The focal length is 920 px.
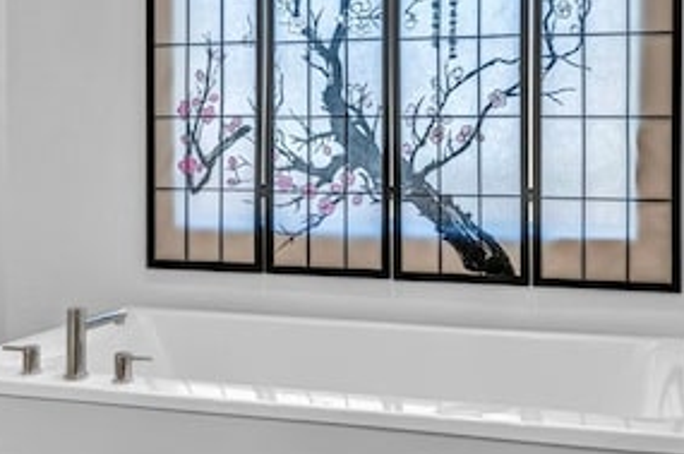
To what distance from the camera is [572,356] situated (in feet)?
8.65

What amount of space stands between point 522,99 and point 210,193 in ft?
3.63

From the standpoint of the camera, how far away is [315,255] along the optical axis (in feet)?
10.1

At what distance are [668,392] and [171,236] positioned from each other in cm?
176

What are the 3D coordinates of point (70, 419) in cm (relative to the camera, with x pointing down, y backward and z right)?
(44, -219, -62)

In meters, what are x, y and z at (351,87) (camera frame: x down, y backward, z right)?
(-0.46, -2.99, 0.03)

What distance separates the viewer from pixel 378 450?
6.48 ft

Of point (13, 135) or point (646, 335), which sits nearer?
point (646, 335)

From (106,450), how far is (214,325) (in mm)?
849

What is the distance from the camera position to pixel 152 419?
213 cm

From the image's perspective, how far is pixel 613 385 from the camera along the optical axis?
2595mm

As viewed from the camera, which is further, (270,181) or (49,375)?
(270,181)

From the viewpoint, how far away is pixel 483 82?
2.84m

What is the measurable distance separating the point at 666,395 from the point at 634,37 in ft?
3.56

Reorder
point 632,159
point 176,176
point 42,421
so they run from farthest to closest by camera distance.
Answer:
point 176,176
point 632,159
point 42,421

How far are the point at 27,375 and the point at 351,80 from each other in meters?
1.35

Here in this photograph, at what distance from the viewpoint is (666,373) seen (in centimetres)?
233

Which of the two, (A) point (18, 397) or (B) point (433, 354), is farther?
(B) point (433, 354)

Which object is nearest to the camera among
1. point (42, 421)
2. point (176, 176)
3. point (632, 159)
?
point (42, 421)

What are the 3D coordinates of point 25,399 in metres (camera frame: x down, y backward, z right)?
(0.40, -2.22, -0.73)

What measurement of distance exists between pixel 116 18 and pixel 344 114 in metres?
0.91

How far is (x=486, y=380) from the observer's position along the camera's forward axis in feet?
8.97

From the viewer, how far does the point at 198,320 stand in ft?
9.92
